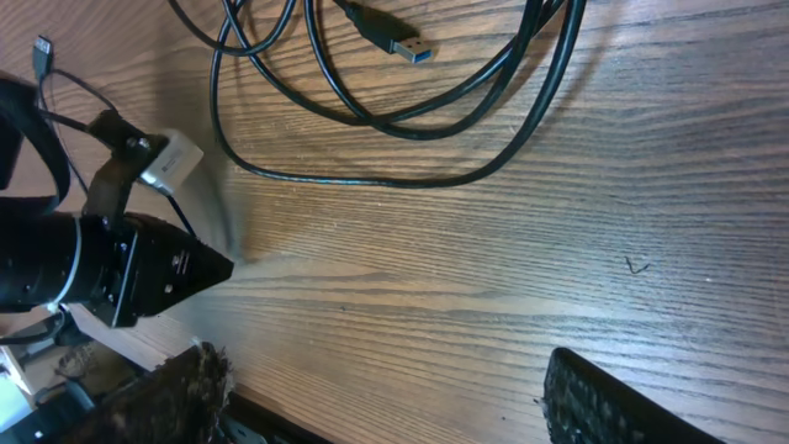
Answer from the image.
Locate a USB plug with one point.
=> (401, 45)
